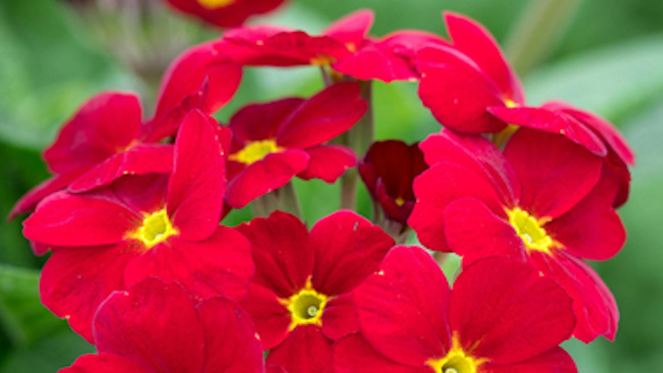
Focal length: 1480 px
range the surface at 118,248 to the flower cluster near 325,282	25 millimetres
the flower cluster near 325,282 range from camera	174 millimetres
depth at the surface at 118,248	174 millimetres
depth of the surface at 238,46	188 millimetres
